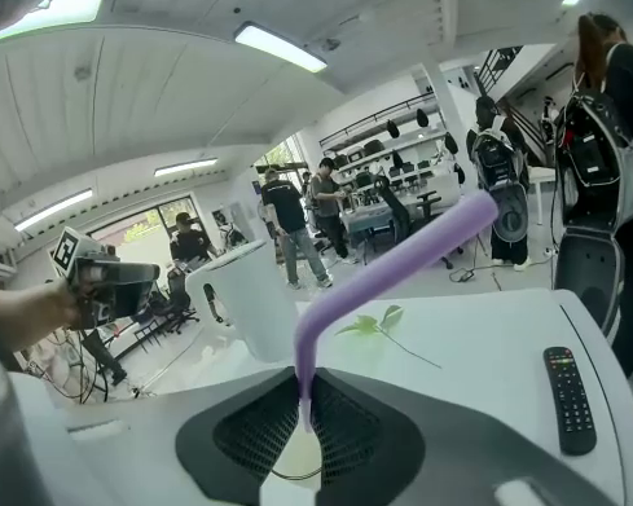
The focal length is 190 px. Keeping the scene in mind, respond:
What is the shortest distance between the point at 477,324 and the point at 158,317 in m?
4.47

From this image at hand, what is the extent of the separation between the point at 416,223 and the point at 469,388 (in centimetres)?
217.8

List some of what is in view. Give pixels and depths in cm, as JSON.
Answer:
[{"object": "bent purple plastic straw", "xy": [404, 256], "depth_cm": 6.6}]

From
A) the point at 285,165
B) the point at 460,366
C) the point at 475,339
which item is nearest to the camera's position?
the point at 460,366

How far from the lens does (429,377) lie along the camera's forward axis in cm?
23.1

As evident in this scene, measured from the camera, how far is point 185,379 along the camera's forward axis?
1651 millimetres

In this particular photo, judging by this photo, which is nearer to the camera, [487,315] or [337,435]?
[337,435]

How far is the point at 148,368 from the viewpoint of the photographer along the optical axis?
2.06 meters

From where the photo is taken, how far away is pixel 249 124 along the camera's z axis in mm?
3225

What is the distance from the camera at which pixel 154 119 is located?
1.79 meters

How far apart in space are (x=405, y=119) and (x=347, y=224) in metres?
1.85

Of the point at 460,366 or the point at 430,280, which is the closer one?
the point at 460,366

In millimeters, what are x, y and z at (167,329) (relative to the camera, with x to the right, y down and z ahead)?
(-2900, 1428, 3049)

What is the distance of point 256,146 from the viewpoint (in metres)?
4.21

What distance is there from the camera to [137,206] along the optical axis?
3539 mm

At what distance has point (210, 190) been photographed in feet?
15.22

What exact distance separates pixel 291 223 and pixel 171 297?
9.580ft

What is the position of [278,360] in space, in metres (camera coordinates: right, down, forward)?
(-0.080, 0.230, 0.377)
